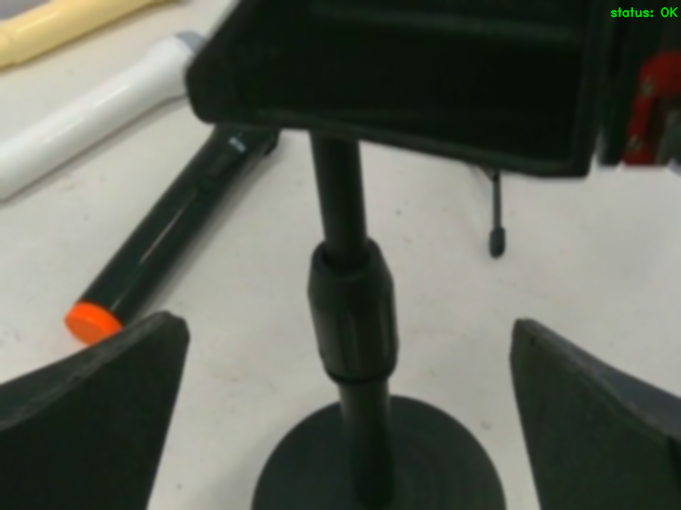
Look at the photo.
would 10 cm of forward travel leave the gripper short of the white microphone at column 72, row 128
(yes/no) yes
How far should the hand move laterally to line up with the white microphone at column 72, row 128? I'd say 20.6 cm to the left.
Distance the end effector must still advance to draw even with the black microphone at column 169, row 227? Approx. 17.5 cm.
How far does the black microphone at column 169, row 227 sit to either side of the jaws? Probably 12.2 cm to the left.
